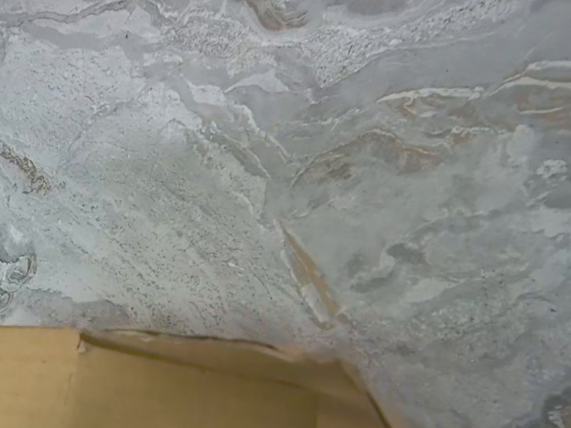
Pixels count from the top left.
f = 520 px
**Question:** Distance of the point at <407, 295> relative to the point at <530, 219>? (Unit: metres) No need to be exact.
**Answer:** 0.05 meters

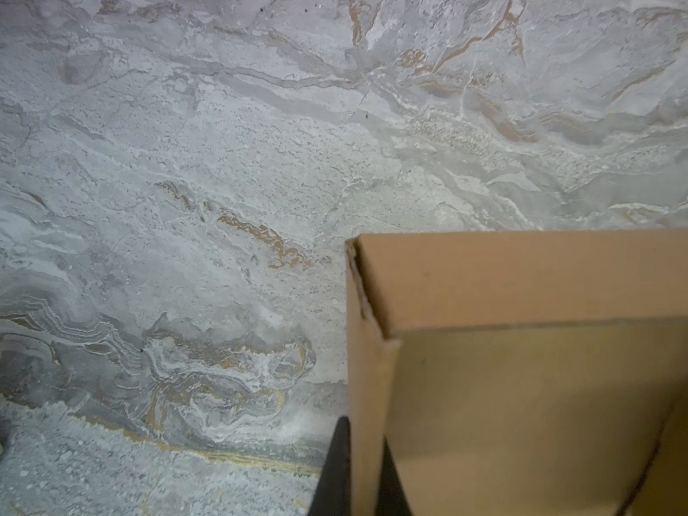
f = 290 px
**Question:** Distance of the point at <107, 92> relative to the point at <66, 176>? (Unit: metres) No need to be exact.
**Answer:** 0.07 meters

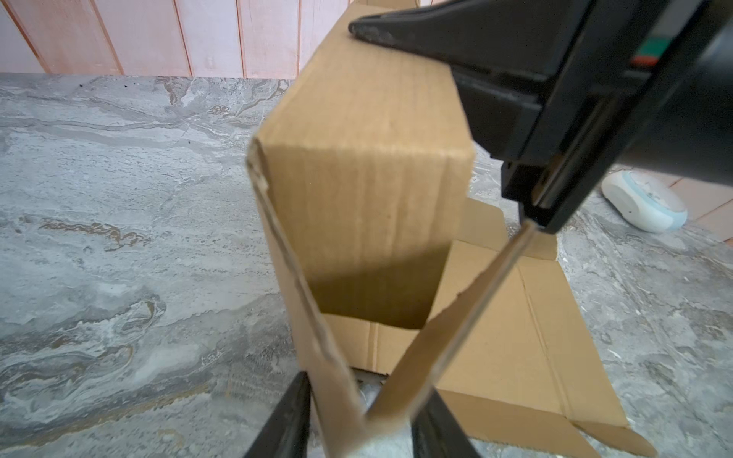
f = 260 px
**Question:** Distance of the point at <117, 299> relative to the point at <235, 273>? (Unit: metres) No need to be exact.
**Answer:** 0.07 meters

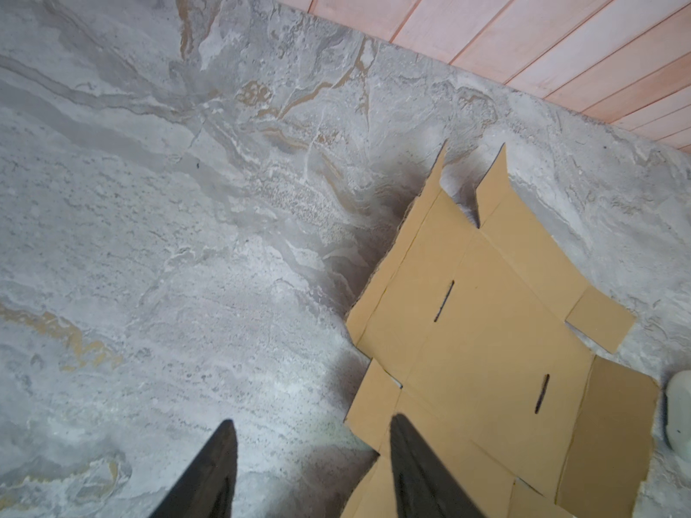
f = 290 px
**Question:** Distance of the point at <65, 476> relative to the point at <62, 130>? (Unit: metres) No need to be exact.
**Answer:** 0.17 meters

